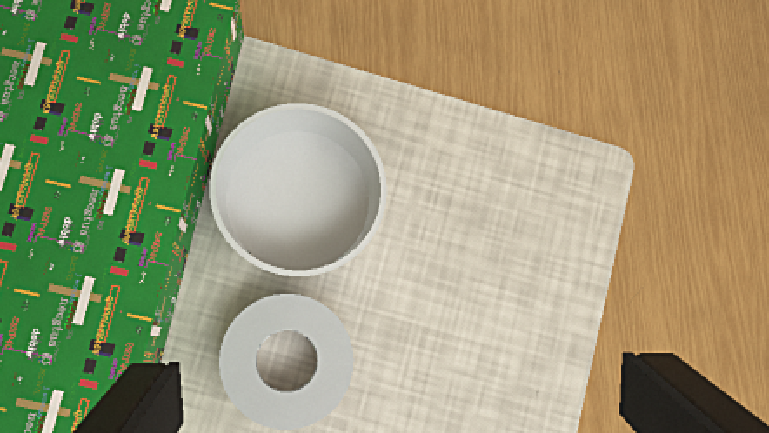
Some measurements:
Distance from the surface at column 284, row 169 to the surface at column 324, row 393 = 13 centimetres
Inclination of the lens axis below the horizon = 77°
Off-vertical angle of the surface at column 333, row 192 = 90°
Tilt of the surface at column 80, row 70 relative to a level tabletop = 0°
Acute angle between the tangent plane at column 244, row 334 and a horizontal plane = 0°
